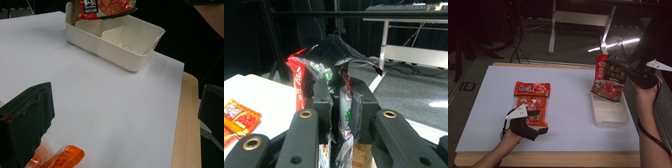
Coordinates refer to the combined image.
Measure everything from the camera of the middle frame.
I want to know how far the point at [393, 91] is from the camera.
Approx. 1.59 m
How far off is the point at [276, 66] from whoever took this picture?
Approx. 1.66 m
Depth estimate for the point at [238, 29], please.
Approx. 1.26 m
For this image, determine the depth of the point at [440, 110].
Approx. 1.35 m
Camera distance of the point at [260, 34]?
Approx. 1.47 m
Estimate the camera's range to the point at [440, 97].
Approx. 1.49 m
